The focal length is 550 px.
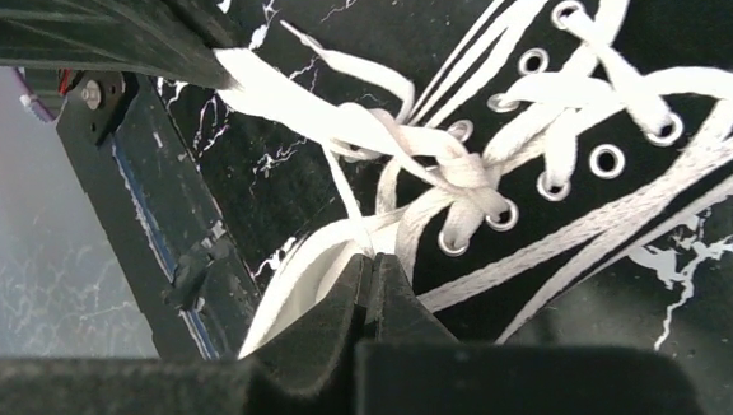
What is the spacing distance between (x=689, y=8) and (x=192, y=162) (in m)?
0.28

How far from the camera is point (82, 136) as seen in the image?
16.74 inches

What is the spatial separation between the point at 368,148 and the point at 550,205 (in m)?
0.05

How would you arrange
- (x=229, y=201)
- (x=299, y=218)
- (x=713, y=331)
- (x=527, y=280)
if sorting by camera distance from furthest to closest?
(x=229, y=201), (x=299, y=218), (x=713, y=331), (x=527, y=280)

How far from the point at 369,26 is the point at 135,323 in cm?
28.8

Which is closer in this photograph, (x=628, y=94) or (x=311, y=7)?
(x=628, y=94)

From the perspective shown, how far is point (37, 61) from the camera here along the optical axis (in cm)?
16.4

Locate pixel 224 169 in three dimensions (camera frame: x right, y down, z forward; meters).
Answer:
(-0.080, -0.022, 0.320)

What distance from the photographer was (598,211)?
137 millimetres

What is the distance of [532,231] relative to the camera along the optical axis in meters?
0.14

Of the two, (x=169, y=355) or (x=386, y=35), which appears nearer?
(x=386, y=35)

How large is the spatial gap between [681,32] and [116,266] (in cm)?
39.8

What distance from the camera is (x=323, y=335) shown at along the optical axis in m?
0.09

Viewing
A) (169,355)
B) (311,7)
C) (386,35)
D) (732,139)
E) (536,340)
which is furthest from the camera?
(169,355)

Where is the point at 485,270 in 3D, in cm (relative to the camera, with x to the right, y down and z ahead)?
(3.2, 1.7, 14.5)

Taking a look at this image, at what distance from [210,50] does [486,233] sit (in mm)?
95

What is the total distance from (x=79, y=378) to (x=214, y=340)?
1.101 ft

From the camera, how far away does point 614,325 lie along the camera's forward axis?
0.627ft

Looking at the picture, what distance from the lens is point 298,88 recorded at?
15.6cm

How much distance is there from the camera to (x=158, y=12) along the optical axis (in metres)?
0.15

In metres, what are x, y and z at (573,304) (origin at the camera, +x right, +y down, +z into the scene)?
(0.077, 0.036, 0.200)

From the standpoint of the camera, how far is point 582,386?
0.03 m

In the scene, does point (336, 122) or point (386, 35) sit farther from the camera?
point (386, 35)
